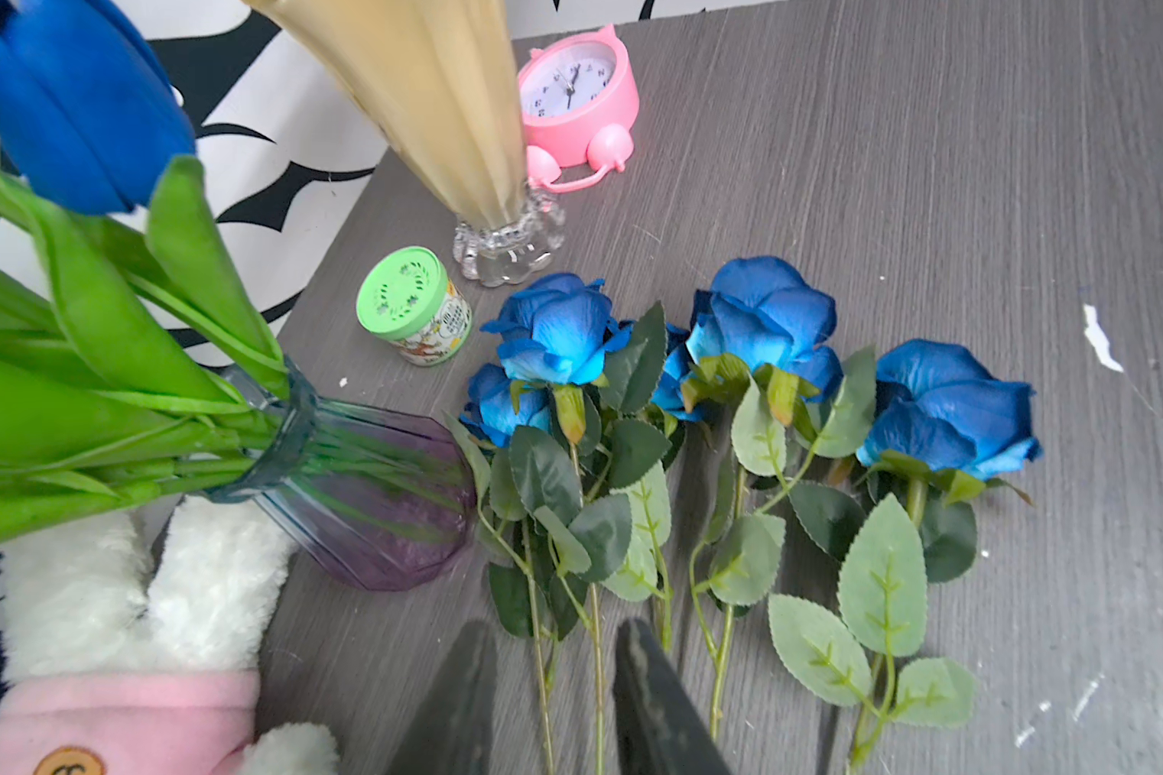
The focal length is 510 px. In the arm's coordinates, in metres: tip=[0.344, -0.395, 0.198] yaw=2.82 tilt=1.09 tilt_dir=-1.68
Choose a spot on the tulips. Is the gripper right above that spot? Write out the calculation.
Tulips: at (68, 86)
Spot straight below the gripper: (690, 689)
Offset right in the image ≈ -0.060 m
Offset up in the image ≈ 0.080 m
Image right, in the arm's axes = (cos(yaw), sin(yaw)) = (cos(2.82), sin(2.82)) = (-0.949, 0.316)
Image up, in the arm's axes = (-sin(yaw), cos(yaw)) = (-0.316, -0.949)
Move = offset right * image right + offset up * image up = -0.060 * (-0.949, 0.316) + 0.080 * (-0.316, -0.949) = (0.032, -0.095) m
Target = tip + move = (0.344, -0.395) + (0.032, -0.095) = (0.376, -0.490) m
Distance to move = sqrt(0.032^2 + (-0.095)^2) = 0.100 m
Lined up (within 0.02 m)? 0.100 >= 0.02, so no
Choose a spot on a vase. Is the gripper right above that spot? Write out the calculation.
Vase: at (416, 77)
Spot straight below the gripper: (690, 689)
Offset right in the image ≈ -0.075 m
Offset up in the image ≈ 0.248 m
Image right, in the arm's axes = (cos(yaw), sin(yaw)) = (cos(2.82), sin(2.82)) = (-0.949, 0.316)
Image up, in the arm's axes = (-sin(yaw), cos(yaw)) = (-0.316, -0.949)
Move = offset right * image right + offset up * image up = -0.075 * (-0.949, 0.316) + 0.248 * (-0.316, -0.949) = (-0.007, -0.259) m
Target = tip + move = (0.344, -0.395) + (-0.007, -0.259) = (0.337, -0.654) m
Distance to move = sqrt((-0.007)^2 + (-0.259)^2) = 0.259 m
Lined up (within 0.02 m)? 0.259 >= 0.02, so no
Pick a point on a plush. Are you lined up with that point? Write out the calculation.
Plush: at (115, 601)
Spot straight below the gripper: (690, 689)
Offset right in the image ≈ -0.295 m
Offset up in the image ≈ 0.041 m
Image right, in the arm's axes = (cos(yaw), sin(yaw)) = (cos(2.82), sin(2.82)) = (-0.949, 0.316)
Image up, in the arm's axes = (-sin(yaw), cos(yaw)) = (-0.316, -0.949)
Move = offset right * image right + offset up * image up = -0.295 * (-0.949, 0.316) + 0.041 * (-0.316, -0.949) = (0.267, -0.132) m
Target = tip + move = (0.344, -0.395) + (0.267, -0.132) = (0.611, -0.527) m
Distance to move = sqrt(0.267^2 + (-0.132)^2) = 0.298 m
Lined up (within 0.02 m)? 0.298 >= 0.02, so no
